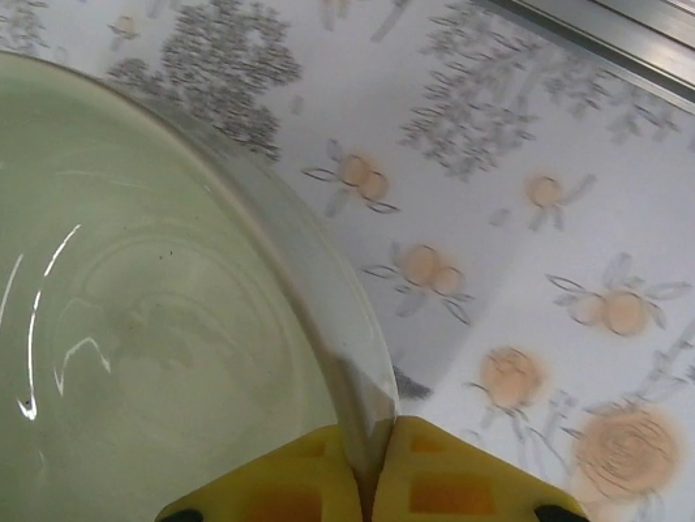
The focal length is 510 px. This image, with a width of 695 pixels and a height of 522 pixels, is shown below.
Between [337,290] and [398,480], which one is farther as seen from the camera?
[337,290]

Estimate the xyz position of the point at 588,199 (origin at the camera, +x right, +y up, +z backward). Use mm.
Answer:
(70, 18, -145)

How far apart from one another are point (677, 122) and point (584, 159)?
0.084ft

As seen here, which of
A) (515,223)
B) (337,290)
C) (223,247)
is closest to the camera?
(337,290)

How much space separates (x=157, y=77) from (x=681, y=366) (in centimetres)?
19.2

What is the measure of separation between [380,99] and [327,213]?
0.130ft

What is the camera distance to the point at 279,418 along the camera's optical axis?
0.455 ft

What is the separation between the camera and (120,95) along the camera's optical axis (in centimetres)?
7.5

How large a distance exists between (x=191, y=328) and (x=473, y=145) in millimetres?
98

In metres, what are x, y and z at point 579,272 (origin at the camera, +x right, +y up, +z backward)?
(0.069, -0.003, -0.148)

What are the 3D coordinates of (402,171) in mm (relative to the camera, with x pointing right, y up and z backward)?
(17, 28, -159)

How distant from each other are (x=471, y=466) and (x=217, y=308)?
8.8 cm

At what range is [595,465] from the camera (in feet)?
0.50

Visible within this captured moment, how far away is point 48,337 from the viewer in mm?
152

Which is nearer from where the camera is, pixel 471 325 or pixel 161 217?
pixel 161 217

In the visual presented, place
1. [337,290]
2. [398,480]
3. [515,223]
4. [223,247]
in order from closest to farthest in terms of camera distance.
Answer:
[398,480] < [337,290] < [223,247] < [515,223]

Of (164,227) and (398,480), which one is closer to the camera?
(398,480)

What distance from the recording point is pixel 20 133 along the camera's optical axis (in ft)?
0.38

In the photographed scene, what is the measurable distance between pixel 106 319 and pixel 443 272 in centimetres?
10.2

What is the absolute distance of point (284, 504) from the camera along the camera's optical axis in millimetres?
72

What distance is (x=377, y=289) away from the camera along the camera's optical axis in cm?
16.6

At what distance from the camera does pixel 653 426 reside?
0.15m

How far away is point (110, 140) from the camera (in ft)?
0.38
